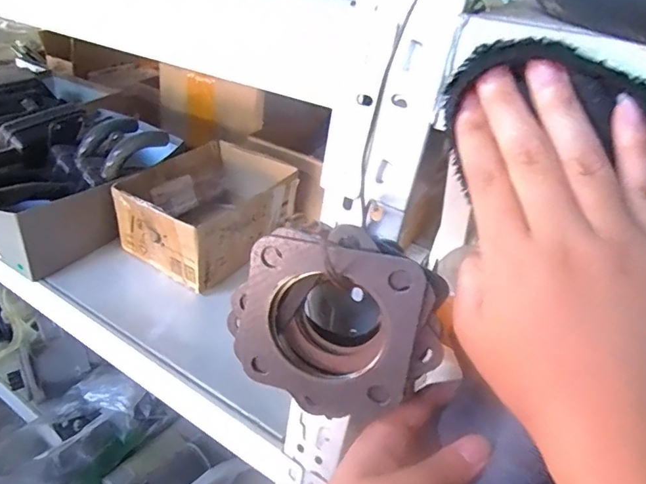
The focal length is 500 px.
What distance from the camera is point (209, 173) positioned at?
0.727 m

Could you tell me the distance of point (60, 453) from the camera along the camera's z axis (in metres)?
0.665

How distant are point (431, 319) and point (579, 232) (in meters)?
0.075

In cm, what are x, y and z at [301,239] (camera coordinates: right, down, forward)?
(-1.2, -0.2, 25.0)

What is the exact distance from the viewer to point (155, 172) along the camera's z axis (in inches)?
25.52

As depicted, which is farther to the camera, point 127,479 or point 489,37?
point 127,479

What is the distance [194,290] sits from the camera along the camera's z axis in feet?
1.988

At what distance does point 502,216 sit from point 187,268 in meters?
0.454

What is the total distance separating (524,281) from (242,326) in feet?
0.450

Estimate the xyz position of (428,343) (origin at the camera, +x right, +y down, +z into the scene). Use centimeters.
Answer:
(4.9, 4.9, 25.5)

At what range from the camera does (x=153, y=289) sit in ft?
2.006

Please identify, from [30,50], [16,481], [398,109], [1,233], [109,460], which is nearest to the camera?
[398,109]

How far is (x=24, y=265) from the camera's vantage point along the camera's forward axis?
1.880ft

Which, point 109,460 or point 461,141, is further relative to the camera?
point 109,460

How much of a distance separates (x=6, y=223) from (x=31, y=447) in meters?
0.398

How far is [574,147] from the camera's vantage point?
211 mm

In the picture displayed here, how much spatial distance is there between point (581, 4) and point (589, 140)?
2.08 inches

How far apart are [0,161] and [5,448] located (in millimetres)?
438

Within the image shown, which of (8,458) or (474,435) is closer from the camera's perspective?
(474,435)

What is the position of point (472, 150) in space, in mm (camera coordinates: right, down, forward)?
(62, -40, 229)

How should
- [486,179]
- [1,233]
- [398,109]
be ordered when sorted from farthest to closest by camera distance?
[1,233] > [398,109] > [486,179]

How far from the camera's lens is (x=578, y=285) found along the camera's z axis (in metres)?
0.209

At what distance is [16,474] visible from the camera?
623 millimetres
